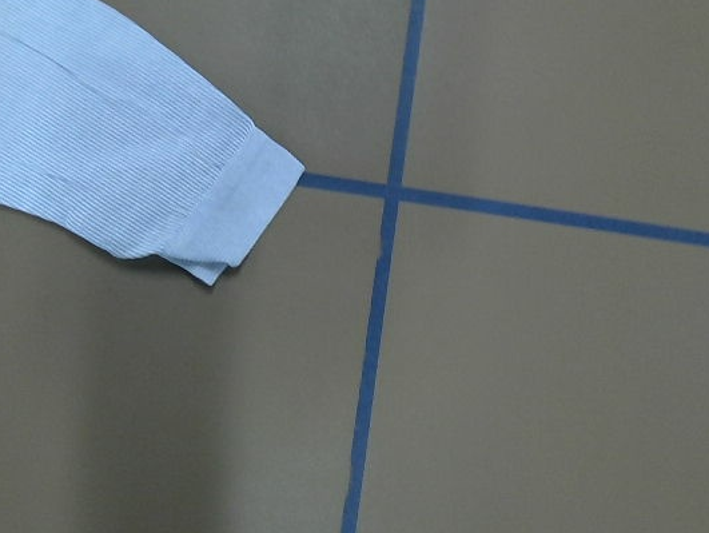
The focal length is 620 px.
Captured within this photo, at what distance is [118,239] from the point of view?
1.295 feet

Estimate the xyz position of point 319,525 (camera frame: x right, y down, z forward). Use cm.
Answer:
(-2.3, 16.9, 39.9)

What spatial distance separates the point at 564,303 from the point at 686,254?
9.6 centimetres

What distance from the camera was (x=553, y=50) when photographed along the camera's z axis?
0.442 m

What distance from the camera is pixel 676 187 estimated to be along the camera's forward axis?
443 millimetres

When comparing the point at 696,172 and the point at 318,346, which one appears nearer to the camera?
the point at 318,346

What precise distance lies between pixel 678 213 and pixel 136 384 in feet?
1.274

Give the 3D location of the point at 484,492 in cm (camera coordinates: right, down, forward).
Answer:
(8.6, 15.0, 41.2)

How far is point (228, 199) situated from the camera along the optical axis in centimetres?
40.7

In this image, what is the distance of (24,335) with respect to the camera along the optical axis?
0.390 meters

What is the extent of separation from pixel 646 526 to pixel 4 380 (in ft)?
1.430

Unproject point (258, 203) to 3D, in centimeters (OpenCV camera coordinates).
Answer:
(-6.4, -4.2, 41.1)

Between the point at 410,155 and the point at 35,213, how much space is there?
0.825 feet

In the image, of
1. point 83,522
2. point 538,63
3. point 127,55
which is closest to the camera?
point 83,522

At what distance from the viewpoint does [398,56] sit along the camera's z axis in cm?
43.0

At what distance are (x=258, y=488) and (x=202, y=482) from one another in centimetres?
3.6

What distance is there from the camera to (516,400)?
0.419 m

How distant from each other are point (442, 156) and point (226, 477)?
0.846 feet

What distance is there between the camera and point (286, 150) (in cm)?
41.5

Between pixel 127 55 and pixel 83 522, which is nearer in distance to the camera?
pixel 83 522

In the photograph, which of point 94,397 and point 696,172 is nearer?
point 94,397

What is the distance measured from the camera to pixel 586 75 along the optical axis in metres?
0.443

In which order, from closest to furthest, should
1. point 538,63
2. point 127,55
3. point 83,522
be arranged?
point 83,522 < point 127,55 < point 538,63
